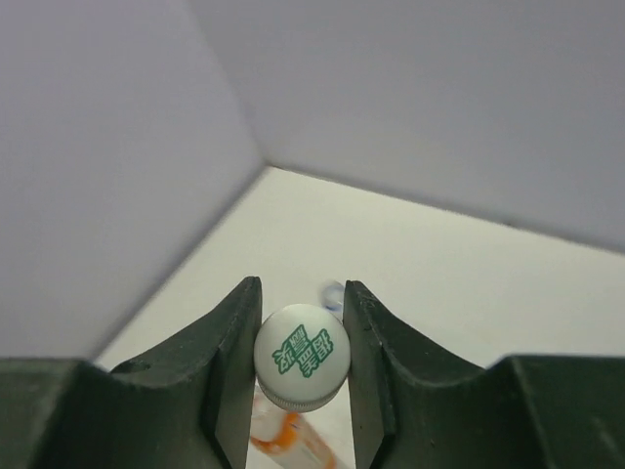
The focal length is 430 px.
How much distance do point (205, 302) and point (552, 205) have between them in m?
0.607

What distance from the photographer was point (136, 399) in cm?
4.5

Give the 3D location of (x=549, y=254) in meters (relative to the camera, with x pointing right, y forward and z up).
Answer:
(0.371, 0.662, -0.031)

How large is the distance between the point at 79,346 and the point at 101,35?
535 millimetres

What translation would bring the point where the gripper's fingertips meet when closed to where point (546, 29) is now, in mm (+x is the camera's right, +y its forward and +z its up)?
(260, 311, 242)

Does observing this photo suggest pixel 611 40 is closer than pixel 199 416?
No

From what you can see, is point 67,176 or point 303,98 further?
point 303,98

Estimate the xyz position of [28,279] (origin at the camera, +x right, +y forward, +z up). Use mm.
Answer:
(-452, 667, -72)

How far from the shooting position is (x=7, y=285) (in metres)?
0.644

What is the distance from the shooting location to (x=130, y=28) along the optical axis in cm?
69.6

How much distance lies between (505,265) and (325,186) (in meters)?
0.407

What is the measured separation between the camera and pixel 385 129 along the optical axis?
2.353 ft

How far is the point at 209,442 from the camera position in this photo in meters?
0.071

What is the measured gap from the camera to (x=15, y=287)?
25.72 inches

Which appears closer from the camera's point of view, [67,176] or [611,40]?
[611,40]

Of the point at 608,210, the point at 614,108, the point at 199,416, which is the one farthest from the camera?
the point at 608,210

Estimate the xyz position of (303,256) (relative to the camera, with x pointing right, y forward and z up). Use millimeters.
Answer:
(-18, 815, -42)

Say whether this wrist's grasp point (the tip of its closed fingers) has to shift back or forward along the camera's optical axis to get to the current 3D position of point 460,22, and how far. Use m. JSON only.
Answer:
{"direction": "forward", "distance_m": 0.358}

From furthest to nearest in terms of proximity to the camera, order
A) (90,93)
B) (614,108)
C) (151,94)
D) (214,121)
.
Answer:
(214,121) > (151,94) > (90,93) > (614,108)

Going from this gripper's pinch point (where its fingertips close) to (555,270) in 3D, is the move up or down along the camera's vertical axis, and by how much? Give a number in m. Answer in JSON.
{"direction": "down", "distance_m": 0.036}

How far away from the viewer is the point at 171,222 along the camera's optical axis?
33.67 inches

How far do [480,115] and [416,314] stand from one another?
0.308 meters

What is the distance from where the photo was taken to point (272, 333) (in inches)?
4.81

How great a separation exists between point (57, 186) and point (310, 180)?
498 millimetres

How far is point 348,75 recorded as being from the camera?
67.2 cm

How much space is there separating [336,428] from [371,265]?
0.281m

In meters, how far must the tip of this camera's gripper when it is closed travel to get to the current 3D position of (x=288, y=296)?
0.620
